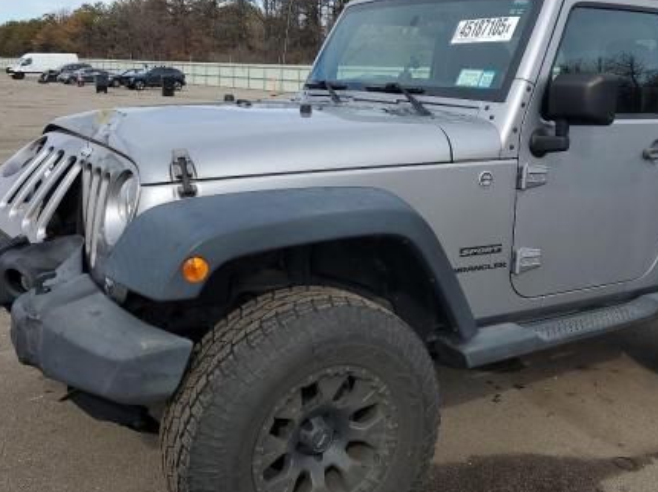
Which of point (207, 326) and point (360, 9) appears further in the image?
point (360, 9)

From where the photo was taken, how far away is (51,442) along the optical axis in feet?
12.0

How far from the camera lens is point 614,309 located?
142 inches

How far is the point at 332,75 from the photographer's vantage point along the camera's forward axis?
406cm

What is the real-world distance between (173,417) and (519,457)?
5.76 ft

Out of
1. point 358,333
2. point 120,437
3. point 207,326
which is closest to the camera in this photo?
point 358,333

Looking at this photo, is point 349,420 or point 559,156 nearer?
point 349,420

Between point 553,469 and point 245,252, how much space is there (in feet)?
6.05

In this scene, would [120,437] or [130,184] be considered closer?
[130,184]

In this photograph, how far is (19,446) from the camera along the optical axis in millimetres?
3613

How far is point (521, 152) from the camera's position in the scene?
309 centimetres

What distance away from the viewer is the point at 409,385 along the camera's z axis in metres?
2.66

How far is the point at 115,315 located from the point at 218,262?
38 cm

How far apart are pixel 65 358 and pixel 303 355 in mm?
690

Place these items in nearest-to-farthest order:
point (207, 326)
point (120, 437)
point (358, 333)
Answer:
1. point (358, 333)
2. point (207, 326)
3. point (120, 437)

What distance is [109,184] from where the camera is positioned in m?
2.73

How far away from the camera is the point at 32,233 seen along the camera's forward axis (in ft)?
10.4

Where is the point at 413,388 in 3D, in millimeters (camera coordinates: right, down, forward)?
(283, 476, 2670)

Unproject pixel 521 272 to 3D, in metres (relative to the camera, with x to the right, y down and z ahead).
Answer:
(0.78, 0.11, 3.22)

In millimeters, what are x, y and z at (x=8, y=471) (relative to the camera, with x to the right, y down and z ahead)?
(-1308, 924, 3401)

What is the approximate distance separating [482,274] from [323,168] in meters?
0.82

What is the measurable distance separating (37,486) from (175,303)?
3.72ft

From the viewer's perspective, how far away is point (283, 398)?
8.02ft
